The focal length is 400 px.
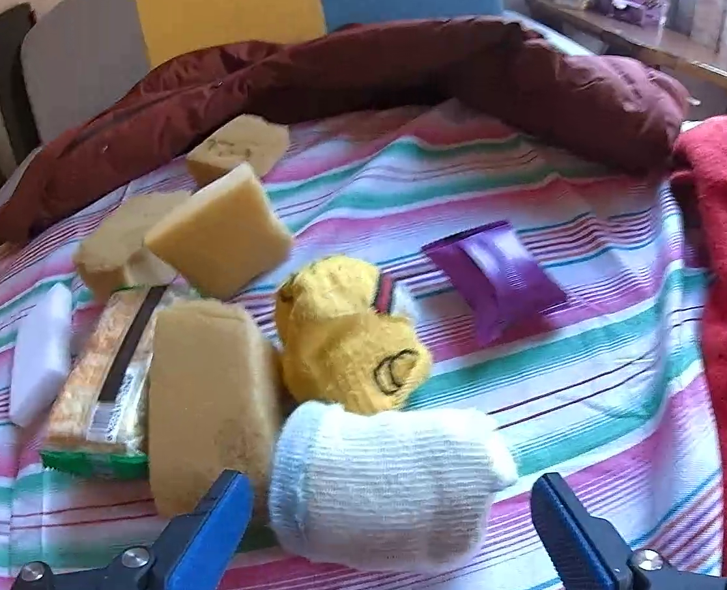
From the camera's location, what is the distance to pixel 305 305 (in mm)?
145

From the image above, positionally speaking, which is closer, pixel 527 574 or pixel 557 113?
pixel 527 574

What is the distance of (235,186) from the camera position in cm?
19.0

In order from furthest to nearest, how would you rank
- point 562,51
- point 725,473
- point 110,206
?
point 110,206
point 562,51
point 725,473

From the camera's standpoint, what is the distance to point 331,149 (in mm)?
308

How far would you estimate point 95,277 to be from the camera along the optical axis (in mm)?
193

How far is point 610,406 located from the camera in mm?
152

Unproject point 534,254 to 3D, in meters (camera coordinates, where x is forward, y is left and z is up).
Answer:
(0.218, -0.098, 0.026)

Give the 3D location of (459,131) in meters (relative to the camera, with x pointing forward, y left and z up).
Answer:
(0.307, -0.076, 0.139)

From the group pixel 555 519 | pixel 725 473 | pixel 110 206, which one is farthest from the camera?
pixel 110 206

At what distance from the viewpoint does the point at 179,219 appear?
0.183 meters

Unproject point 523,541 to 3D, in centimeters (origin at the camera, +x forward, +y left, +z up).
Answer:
(12.2, -6.1, -9.1)

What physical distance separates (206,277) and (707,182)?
30.4 centimetres

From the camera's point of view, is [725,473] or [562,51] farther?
[562,51]

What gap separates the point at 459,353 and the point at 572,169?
0.189m

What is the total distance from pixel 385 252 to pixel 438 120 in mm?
152

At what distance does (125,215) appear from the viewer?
0.228 metres

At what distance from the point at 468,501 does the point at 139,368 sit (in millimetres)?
133

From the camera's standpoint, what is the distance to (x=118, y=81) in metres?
0.690

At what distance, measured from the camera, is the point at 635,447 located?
0.447 ft

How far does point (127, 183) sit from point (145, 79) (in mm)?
169

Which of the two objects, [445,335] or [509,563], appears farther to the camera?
[445,335]

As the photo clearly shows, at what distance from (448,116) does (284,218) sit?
169 millimetres
